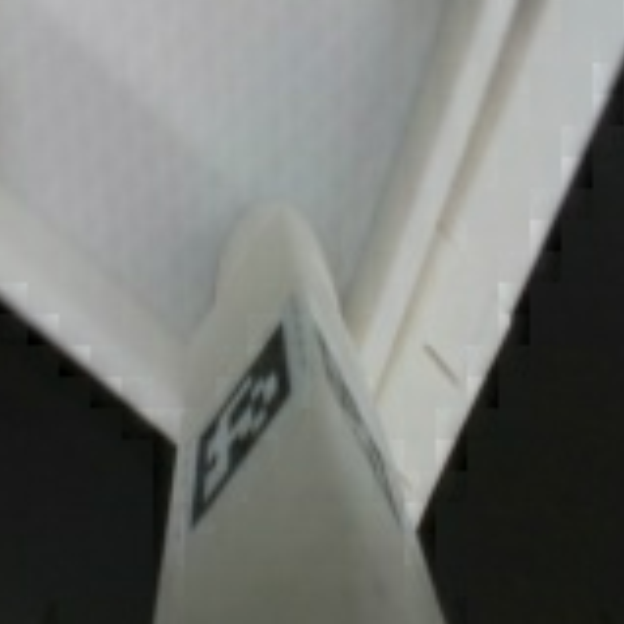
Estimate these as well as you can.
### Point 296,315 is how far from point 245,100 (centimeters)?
Close to 7.4 cm.

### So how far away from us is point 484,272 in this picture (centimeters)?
About 16.2 cm.

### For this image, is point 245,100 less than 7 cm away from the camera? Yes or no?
No

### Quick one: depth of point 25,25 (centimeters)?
Looks like 16.5 cm.

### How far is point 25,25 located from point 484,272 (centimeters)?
Close to 12.7 cm.

